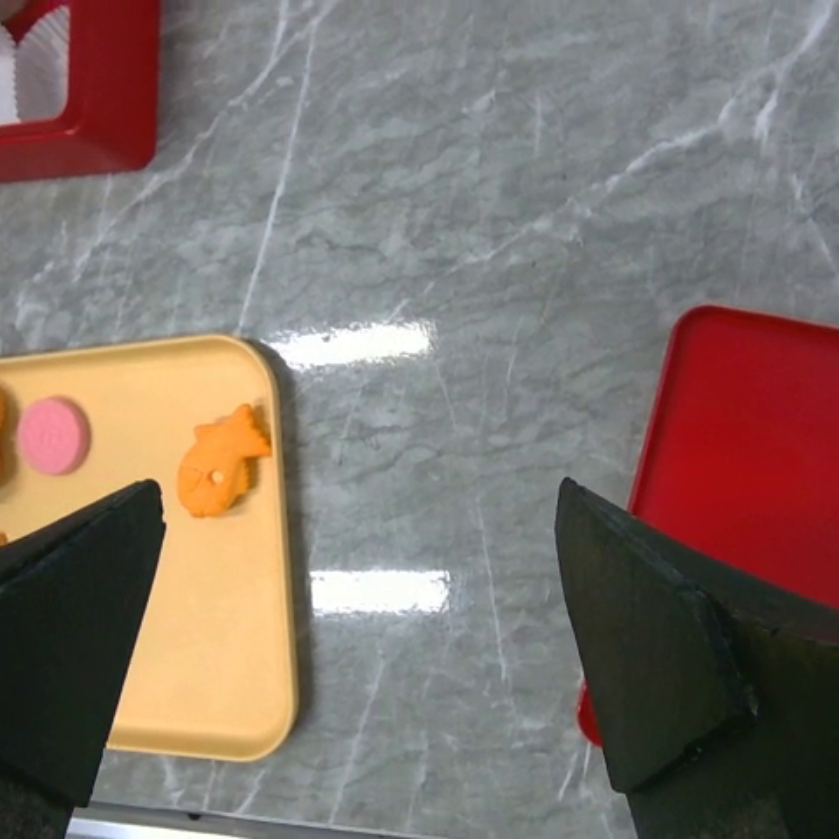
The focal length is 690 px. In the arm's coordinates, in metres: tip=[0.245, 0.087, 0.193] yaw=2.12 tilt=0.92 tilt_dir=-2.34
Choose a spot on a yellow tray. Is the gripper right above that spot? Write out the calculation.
Yellow tray: at (212, 673)
Where the gripper would land: (493, 456)
Error right in the picture ≈ -0.150 m
Error up in the picture ≈ -0.119 m
Picture right, in the arm's axes = (cos(yaw), sin(yaw)) = (cos(2.12), sin(2.12)) = (-0.522, 0.853)
Picture up, in the arm's axes = (-sin(yaw), cos(yaw)) = (-0.853, -0.522)
Move = error right × picture right + error up × picture up = -0.150 × (-0.522, 0.853) + (-0.119) × (-0.853, -0.522) = (0.180, -0.066) m
New position = tip + move = (0.245, 0.087) + (0.180, -0.066) = (0.425, 0.021) m
Length of the move = √(0.180² + (-0.066)²) = 0.192 m
Lined up (within 0.02 m)? 0.192 ≥ 0.02, so no
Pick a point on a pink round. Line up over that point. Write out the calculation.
Pink round: at (53, 436)
Where the gripper would land: (493, 456)
Error right in the picture ≈ -0.247 m
Error up in the picture ≈ 0.008 m
Picture right, in the arm's axes = (cos(yaw), sin(yaw)) = (cos(2.12), sin(2.12)) = (-0.522, 0.853)
Picture up, in the arm's axes = (-sin(yaw), cos(yaw)) = (-0.853, -0.522)
Move = error right × picture right + error up × picture up = -0.247 × (-0.522, 0.853) + 0.008 × (-0.853, -0.522) = (0.122, -0.215) m
New position = tip + move = (0.245, 0.087) + (0.122, -0.215) = (0.367, -0.128) m
Length of the move = √(0.122² + (-0.215)²) = 0.247 m
Lined up before the move (within 0.02 m)? 0.247 ≥ 0.02, so no
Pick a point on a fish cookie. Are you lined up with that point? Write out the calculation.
Fish cookie: at (215, 479)
Where the gripper would land: (493, 456)
Error right in the picture ≈ -0.139 m
Error up in the picture ≈ -0.014 m
Picture right, in the arm's axes = (cos(yaw), sin(yaw)) = (cos(2.12), sin(2.12)) = (-0.522, 0.853)
Picture up, in the arm's axes = (-sin(yaw), cos(yaw)) = (-0.853, -0.522)
Move = error right × picture right + error up × picture up = -0.139 × (-0.522, 0.853) + (-0.014) × (-0.853, -0.522) = (0.085, -0.111) m
New position = tip + move = (0.245, 0.087) + (0.085, -0.111) = (0.330, -0.024) m
Length of the move = √(0.085² + (-0.111)²) = 0.140 m
Lined up (within 0.02 m)? 0.140 ≥ 0.02, so no
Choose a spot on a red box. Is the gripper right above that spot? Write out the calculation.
Red box: at (104, 131)
Where the gripper would land: (493, 456)
Error right in the picture ≈ -0.185 m
Error up in the picture ≈ 0.160 m
Picture right, in the arm's axes = (cos(yaw), sin(yaw)) = (cos(2.12), sin(2.12)) = (-0.522, 0.853)
Picture up, in the arm's axes = (-sin(yaw), cos(yaw)) = (-0.853, -0.522)
Move = error right × picture right + error up × picture up = -0.185 × (-0.522, 0.853) + 0.160 × (-0.853, -0.522) = (-0.040, -0.241) m
New position = tip + move = (0.245, 0.087) + (-0.040, -0.241) = (0.205, -0.154) m
Length of the move = √((-0.040)² + (-0.241)²) = 0.244 m
Lined up (within 0.02 m)? 0.244 ≥ 0.02, so no
